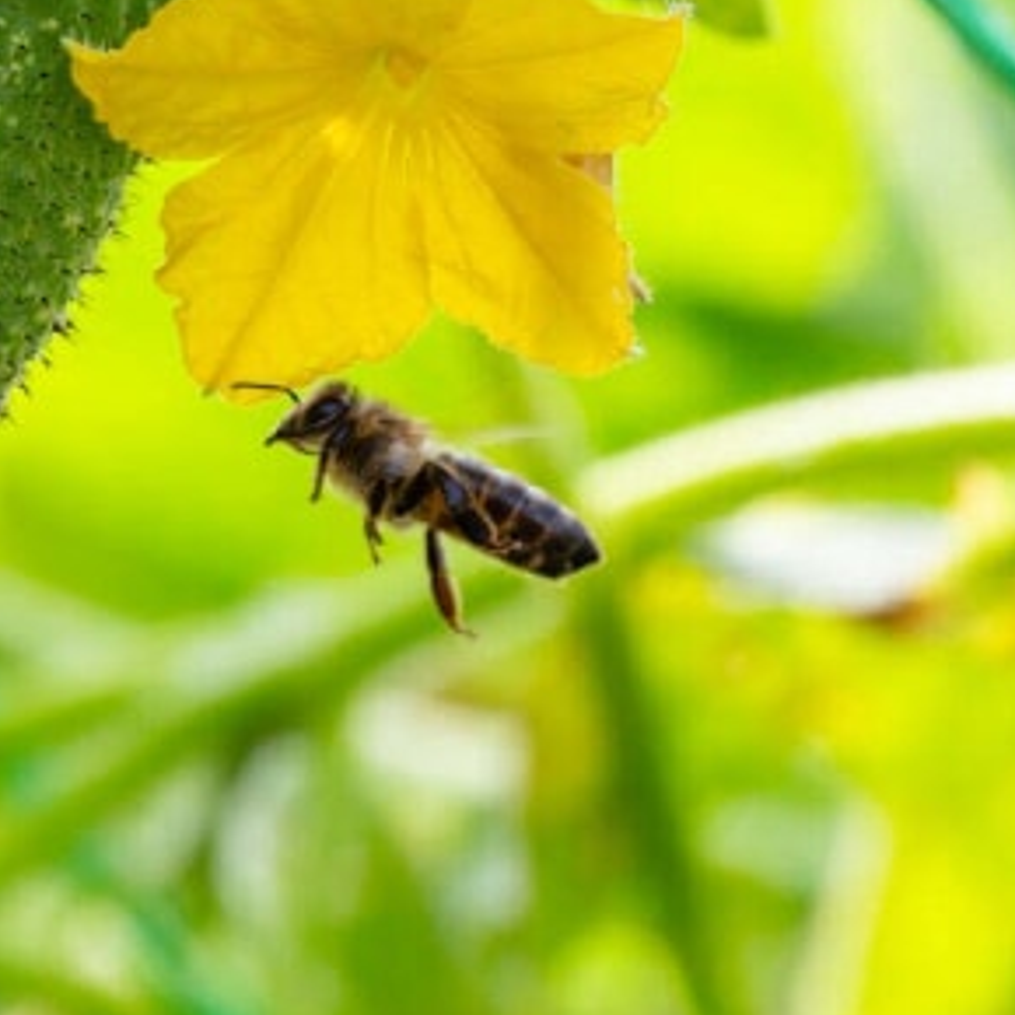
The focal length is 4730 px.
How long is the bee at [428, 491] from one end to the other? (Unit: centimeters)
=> 1.8 centimeters.
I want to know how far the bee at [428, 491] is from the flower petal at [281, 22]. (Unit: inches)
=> 1.2 inches.
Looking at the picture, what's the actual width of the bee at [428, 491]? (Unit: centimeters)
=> 0.6 centimeters.
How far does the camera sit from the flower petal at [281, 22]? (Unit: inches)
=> 7.8 inches.
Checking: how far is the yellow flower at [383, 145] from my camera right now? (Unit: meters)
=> 0.201 meters.
